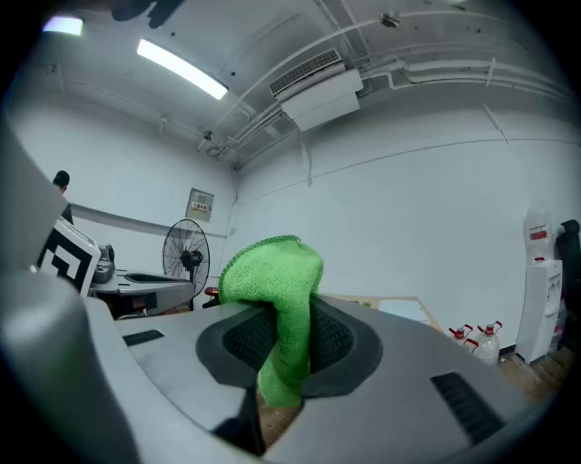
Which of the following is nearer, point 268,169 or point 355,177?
point 355,177

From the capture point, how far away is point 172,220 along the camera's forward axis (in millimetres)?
1901

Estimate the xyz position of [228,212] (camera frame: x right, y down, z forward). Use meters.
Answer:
(-1.325, -0.322, 2.767)

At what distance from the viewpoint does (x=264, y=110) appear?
1653 mm

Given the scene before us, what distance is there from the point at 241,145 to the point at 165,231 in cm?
203.2

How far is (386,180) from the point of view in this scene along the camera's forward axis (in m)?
1.208

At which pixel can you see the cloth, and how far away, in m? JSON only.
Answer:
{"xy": [280, 306], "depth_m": 0.082}

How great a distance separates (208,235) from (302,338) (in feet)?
9.235

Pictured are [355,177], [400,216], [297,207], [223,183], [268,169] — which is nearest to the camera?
[400,216]

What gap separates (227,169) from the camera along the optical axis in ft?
9.200

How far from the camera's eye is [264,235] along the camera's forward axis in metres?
2.138

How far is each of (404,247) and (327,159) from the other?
1392 millimetres

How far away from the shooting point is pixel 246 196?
2658 millimetres

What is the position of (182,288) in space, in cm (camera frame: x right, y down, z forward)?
(-12.8, 7.3, 13.2)

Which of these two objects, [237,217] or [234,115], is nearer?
[234,115]

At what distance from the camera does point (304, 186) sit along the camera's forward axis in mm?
1834

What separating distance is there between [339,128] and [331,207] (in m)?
1.204

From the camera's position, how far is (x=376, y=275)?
3.684ft
